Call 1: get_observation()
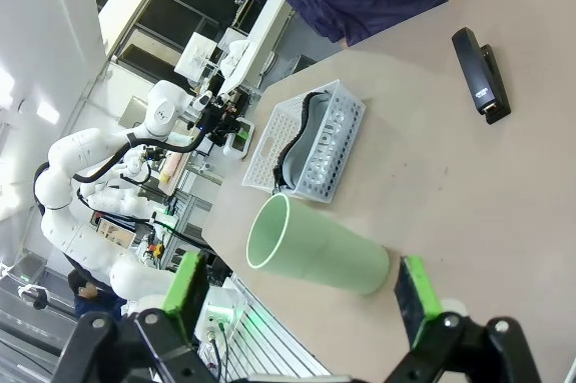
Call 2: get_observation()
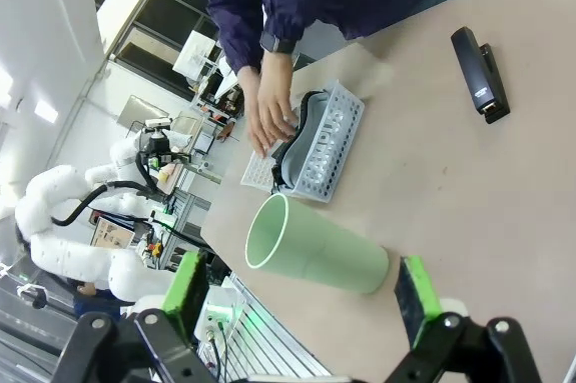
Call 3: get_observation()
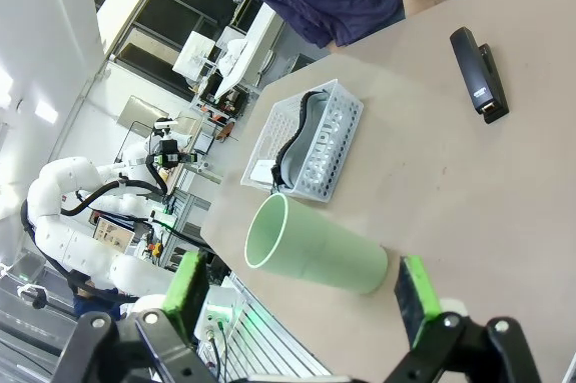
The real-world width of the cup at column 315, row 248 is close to 0.074 m.
